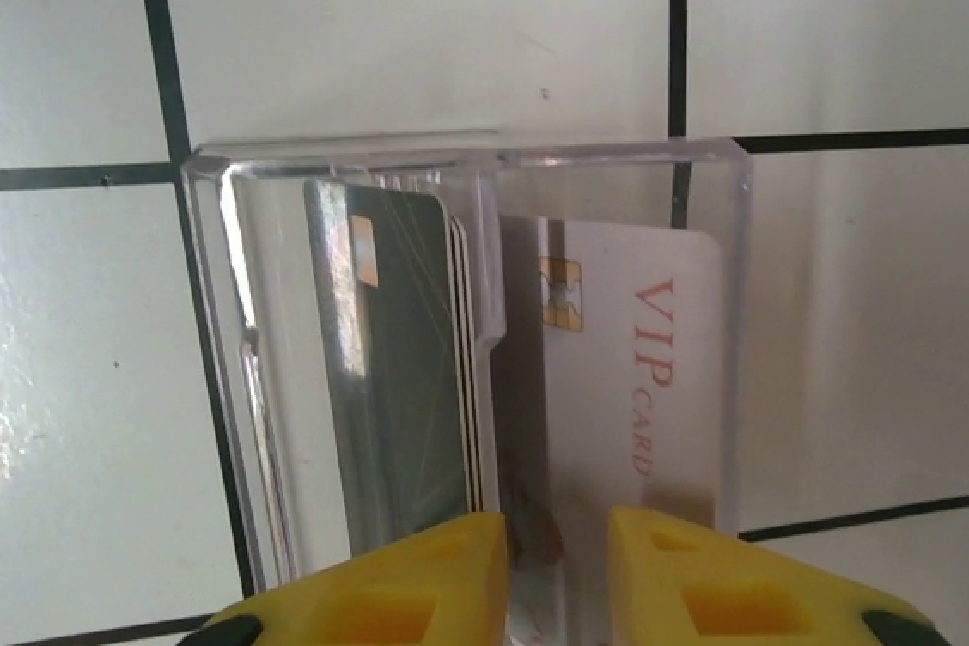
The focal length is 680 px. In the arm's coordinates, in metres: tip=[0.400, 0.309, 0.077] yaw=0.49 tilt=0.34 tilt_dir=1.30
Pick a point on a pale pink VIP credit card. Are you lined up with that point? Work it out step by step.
Pale pink VIP credit card: pixel (609, 363)
Where the gripper would land: (533, 491)
Error right in the image ~ 0.009 m
Error up in the image ~ 0.023 m
Image right, in the arm's axes = (cos(yaw), sin(yaw)) = (cos(0.49), sin(0.49)) = (0.882, 0.471)
Image up, in the arm's axes = (-sin(yaw), cos(yaw)) = (-0.471, 0.882)
Move = error right * image right + error up * image up = 0.009 * (0.882, 0.471) + 0.023 * (-0.471, 0.882) = (-0.003, 0.025) m
Goal = tip + move = (0.400, 0.309) + (-0.003, 0.025) = (0.397, 0.334) m
Length of the move = sqrt((-0.003)**2 + 0.025**2) = 0.025 m
Lined up (within 0.02 m)? 0.025 >= 0.02, so no
